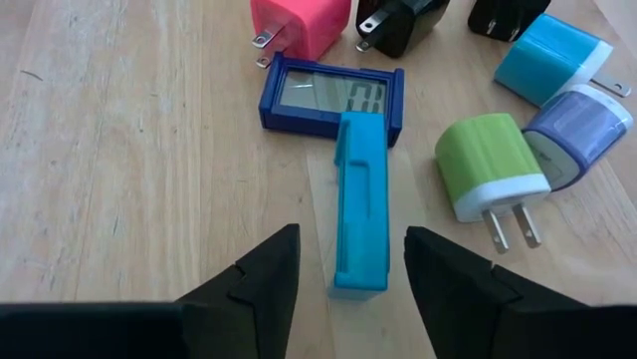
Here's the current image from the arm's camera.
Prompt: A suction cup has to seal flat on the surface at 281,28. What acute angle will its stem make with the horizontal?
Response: 15 degrees

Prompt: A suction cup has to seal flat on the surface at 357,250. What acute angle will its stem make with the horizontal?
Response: 88 degrees

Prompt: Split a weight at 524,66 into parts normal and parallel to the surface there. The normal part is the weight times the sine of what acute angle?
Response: 9 degrees

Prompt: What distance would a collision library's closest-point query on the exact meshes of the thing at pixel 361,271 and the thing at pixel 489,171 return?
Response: 2.9cm

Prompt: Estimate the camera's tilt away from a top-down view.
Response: 25 degrees

